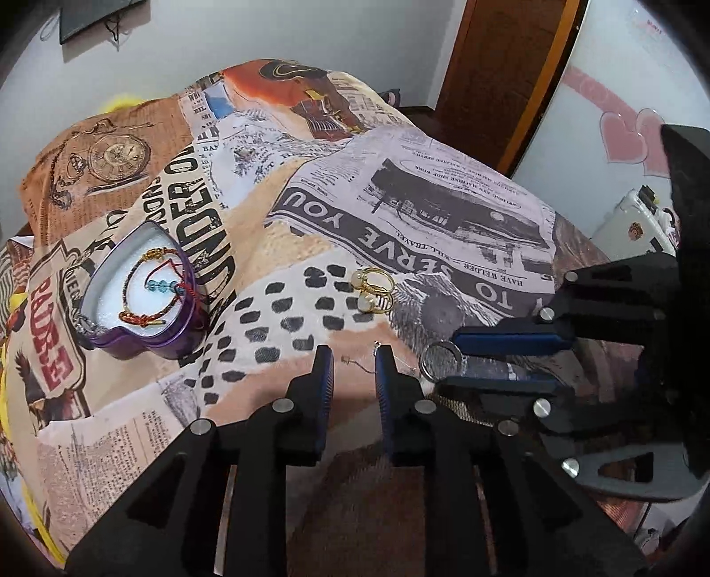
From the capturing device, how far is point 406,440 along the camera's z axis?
67 mm

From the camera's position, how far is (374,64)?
4.210ft

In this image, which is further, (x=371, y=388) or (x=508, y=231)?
(x=508, y=231)

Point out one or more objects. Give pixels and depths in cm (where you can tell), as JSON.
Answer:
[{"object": "newspaper-print patchwork cloth", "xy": [444, 200], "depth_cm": 23.4}, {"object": "purple heart-shaped tin", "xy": [178, 346], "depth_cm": 13.7}, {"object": "brown door", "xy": [502, 67]}]

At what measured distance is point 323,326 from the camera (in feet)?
0.43

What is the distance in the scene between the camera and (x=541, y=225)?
0.23m

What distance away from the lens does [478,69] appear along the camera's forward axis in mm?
1270

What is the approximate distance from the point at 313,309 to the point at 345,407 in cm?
5.2

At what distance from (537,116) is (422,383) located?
119.6 cm

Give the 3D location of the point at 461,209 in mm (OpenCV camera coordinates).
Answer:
(96, -69, 228)

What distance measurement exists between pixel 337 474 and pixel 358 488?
1.0 centimetres

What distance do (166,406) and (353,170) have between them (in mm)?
230

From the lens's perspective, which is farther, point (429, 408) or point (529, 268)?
point (529, 268)

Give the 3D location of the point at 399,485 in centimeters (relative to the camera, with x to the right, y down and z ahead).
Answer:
(1.6, 7.6, 8.2)

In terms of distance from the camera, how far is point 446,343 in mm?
128

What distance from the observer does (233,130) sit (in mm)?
292

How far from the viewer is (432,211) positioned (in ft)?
0.73

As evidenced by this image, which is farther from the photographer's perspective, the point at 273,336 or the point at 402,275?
the point at 402,275
